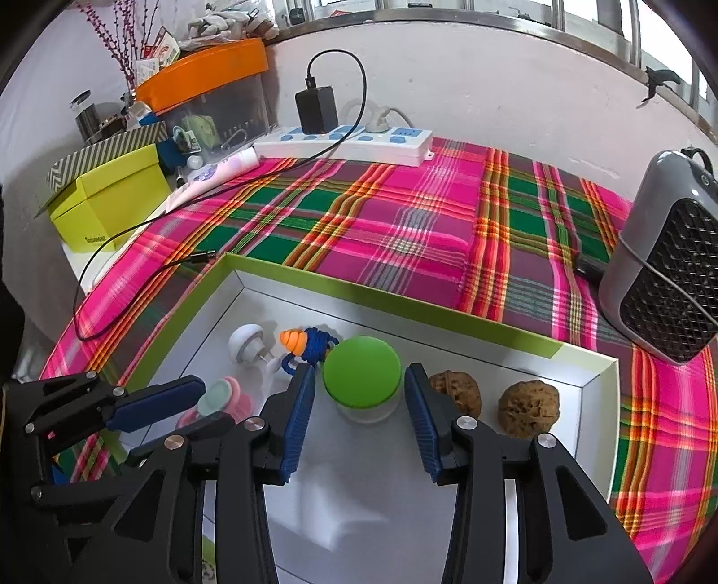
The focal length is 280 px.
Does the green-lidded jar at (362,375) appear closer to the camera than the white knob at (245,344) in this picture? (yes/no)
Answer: Yes.
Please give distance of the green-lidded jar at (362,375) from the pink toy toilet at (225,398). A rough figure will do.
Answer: 7 cm.
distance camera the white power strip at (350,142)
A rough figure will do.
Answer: 29 cm.
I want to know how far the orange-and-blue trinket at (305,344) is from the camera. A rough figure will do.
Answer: 14 cm.
